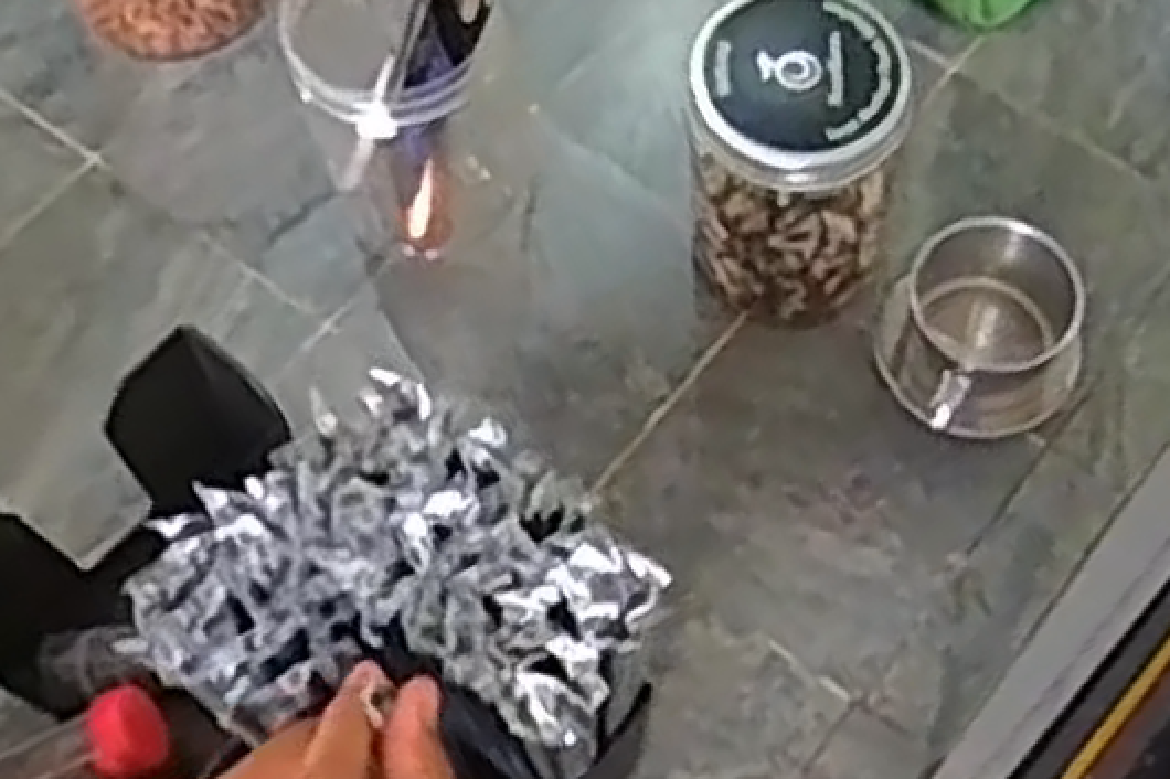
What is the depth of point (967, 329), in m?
0.665
